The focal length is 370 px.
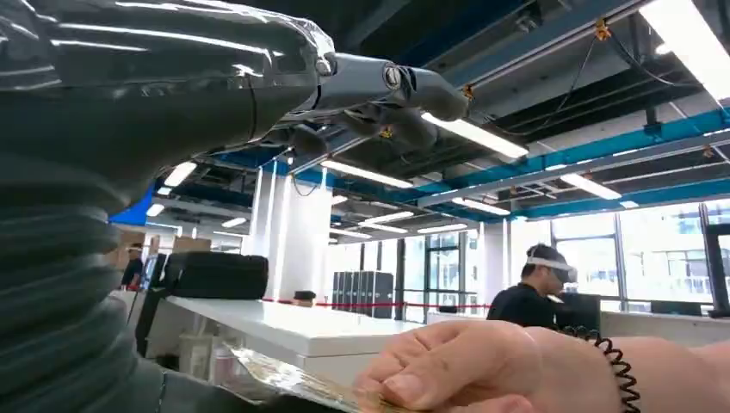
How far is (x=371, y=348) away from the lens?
0.327 metres
